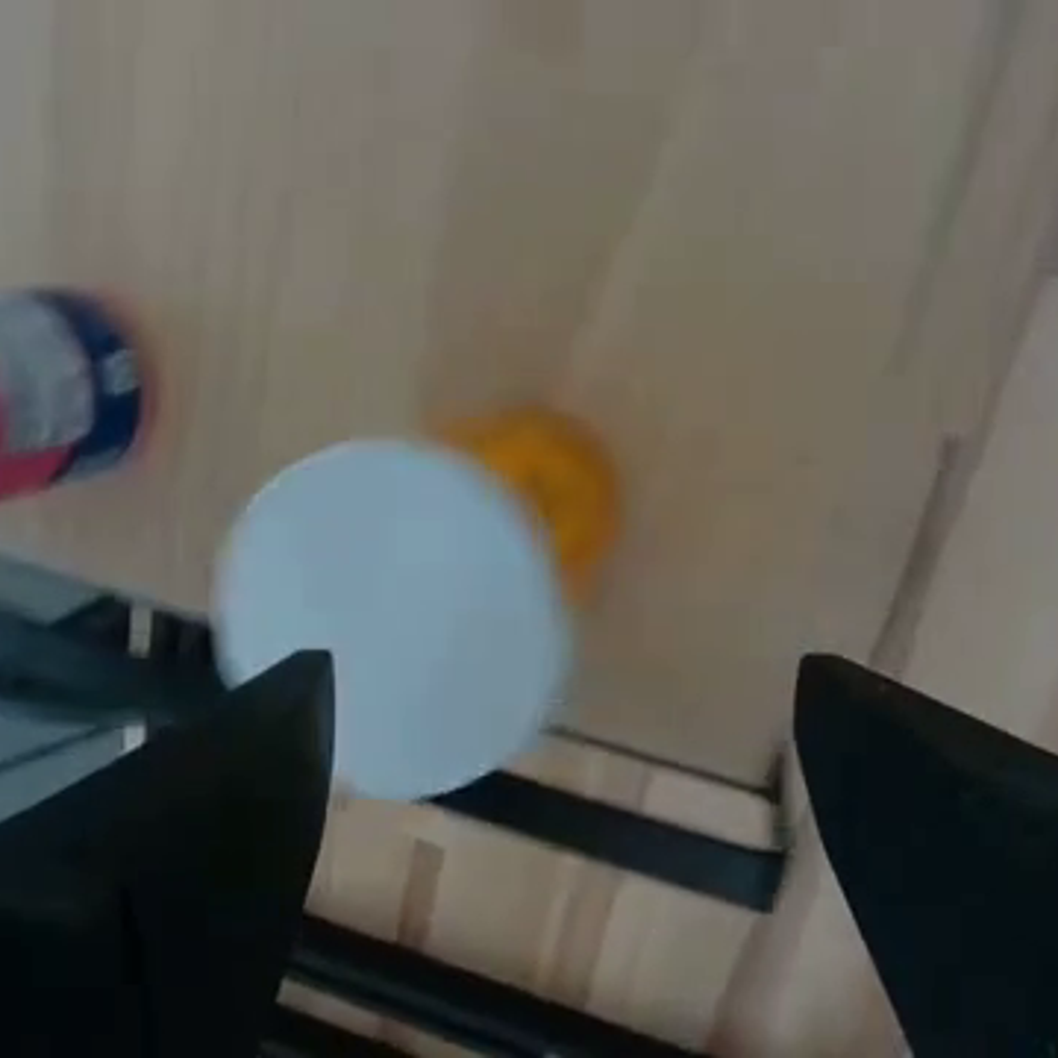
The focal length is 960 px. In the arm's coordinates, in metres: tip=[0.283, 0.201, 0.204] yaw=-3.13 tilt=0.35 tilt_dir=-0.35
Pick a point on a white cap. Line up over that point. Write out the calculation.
White cap: at (383, 568)
Going straight down, the gripper lands at: (678, 562)
Error right in the picture ≈ -0.026 m
Error up in the picture ≈ 0.014 m
Picture right, in the arm's axes = (cos(yaw), sin(yaw)) = (cos(-3.13), sin(-3.13)) = (-1.000, -0.012)
Picture up, in the arm's axes = (-sin(yaw), cos(yaw)) = (0.012, -1.000)
Move = error right × picture right + error up × picture up = -0.026 × (-1.000, -0.012) + 0.014 × (0.012, -1.000) = (0.026, -0.014) m
Goal = tip + move = (0.283, 0.201) + (0.026, -0.014) = (0.309, 0.187) m
Distance to move = √(0.026² + (-0.014)²) = 0.030 m
Lined up to begin with (within 0.02 m)? 0.030 ≥ 0.02, so no
